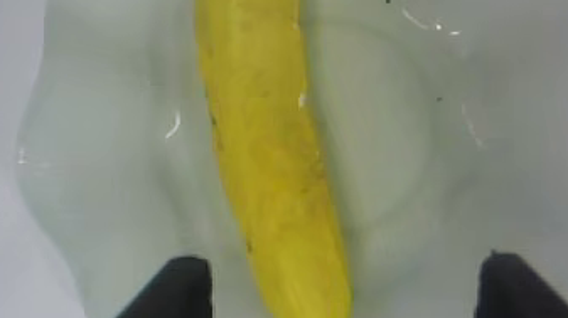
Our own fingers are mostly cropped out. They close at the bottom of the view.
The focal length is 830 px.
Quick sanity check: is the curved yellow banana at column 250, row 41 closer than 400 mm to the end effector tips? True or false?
True
